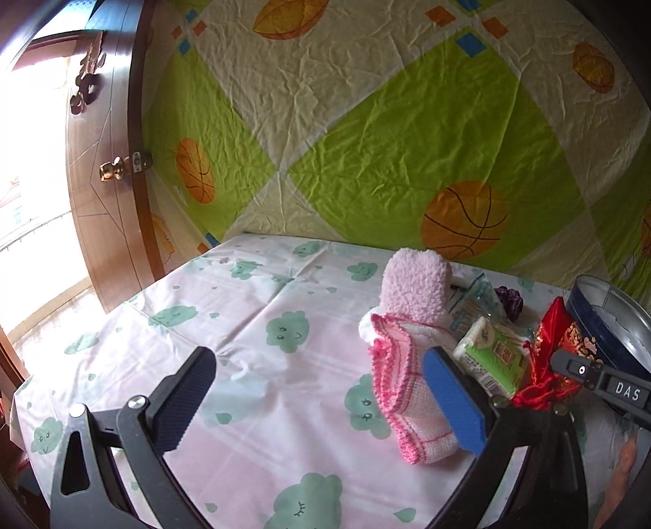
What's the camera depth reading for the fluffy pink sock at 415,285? Estimated at 0.220 metres.
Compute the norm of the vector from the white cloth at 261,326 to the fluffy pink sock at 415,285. Close to 0.168 metres.
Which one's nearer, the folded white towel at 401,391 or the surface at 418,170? The folded white towel at 401,391 is closest.
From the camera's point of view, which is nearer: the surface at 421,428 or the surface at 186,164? It's the surface at 421,428.
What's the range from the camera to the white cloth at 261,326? Roughly 0.267 metres.
